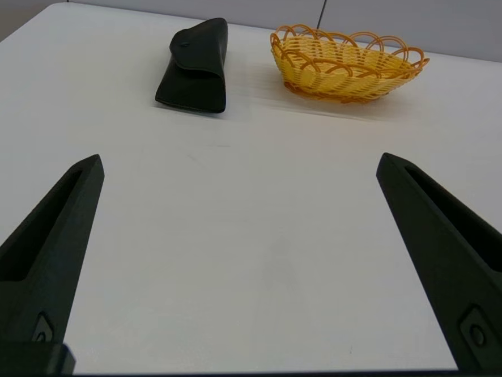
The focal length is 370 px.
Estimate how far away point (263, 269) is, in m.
0.237
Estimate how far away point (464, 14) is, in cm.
56.1
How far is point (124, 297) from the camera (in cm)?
21.1
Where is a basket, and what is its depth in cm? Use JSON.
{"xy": [324, 81], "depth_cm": 38.7}
